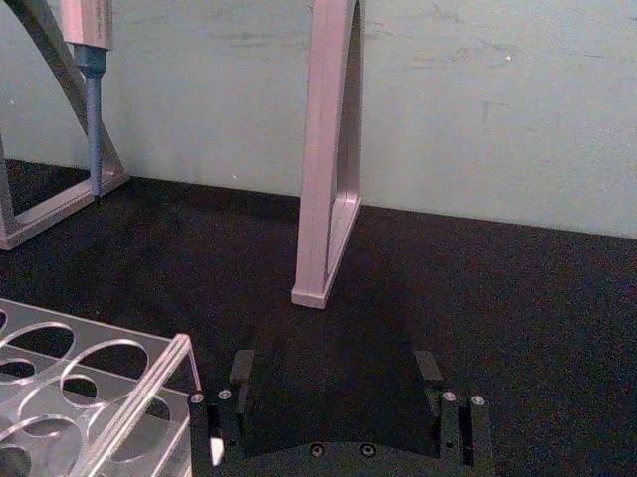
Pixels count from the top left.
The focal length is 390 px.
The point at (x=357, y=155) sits 37 centimeters from the camera.
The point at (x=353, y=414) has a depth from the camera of 22 centimeters.
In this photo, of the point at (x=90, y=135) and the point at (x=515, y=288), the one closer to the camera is the point at (x=90, y=135).
